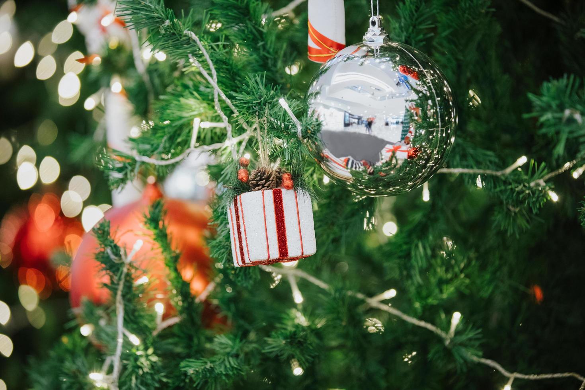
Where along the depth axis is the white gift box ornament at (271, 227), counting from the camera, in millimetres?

389

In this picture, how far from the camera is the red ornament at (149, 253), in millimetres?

515

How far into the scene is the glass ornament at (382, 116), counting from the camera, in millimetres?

367

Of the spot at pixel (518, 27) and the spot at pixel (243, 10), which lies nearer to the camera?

spot at pixel (243, 10)

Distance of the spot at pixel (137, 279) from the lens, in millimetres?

492

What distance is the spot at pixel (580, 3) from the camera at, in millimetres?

487

